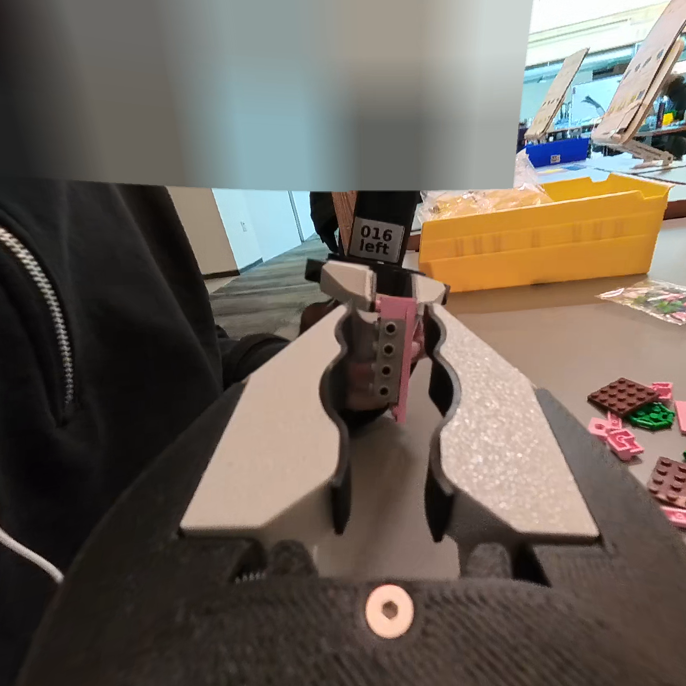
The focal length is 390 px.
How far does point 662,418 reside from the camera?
22.5 cm

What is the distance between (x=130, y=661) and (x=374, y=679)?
0.028 meters

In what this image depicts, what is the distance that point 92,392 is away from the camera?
0.699 ft

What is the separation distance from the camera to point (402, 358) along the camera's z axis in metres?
0.146

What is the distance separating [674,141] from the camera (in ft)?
10.774

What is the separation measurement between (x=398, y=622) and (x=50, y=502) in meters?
0.189

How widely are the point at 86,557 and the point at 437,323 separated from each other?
0.305ft

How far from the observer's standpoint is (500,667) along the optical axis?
0.043 metres

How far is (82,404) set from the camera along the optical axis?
0.679 ft

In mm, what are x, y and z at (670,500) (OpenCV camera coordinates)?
(168, 80, 179)

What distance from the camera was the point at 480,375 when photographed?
3.67 inches

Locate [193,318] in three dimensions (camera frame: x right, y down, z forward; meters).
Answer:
(-0.108, -0.018, 0.313)

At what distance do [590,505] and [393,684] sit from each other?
42mm

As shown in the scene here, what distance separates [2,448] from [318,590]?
0.174 metres

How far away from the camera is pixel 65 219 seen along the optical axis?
0.218 m

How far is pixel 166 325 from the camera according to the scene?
25.8 centimetres

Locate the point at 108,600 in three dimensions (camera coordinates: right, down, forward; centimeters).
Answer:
(-3.2, 3.6, 5.9)
